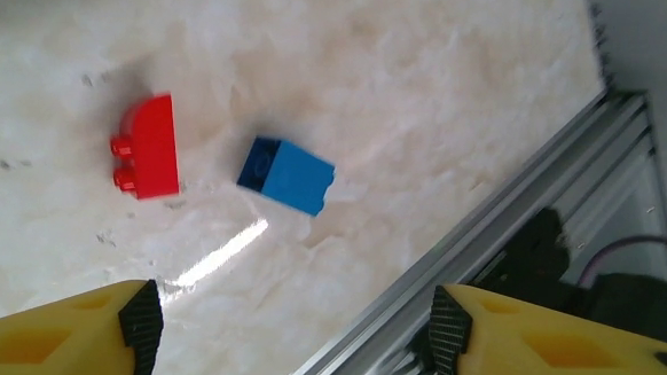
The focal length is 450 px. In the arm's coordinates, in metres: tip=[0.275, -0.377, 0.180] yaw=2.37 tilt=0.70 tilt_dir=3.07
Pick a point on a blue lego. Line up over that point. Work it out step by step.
Blue lego: pixel (281, 171)
Spot straight below the gripper: (124, 200)
Error right in the image: about 0.072 m
Error up in the image: about 0.015 m
Image right, in the arm's axes = (cos(yaw), sin(yaw)) = (cos(2.37), sin(2.37)) = (-0.717, 0.697)
Image up, in the arm's axes = (-sin(yaw), cos(yaw)) = (-0.697, -0.717)
Move = error right * image right + error up * image up = 0.072 * (-0.717, 0.697) + 0.015 * (-0.697, -0.717) = (-0.062, 0.039) m
Goal = tip + move = (0.275, -0.377) + (-0.062, 0.039) = (0.213, -0.338) m
Length of the move = sqrt((-0.062)^2 + 0.039^2) = 0.073 m
Lined up before the move (within 0.02 m)? 0.073 >= 0.02, so no
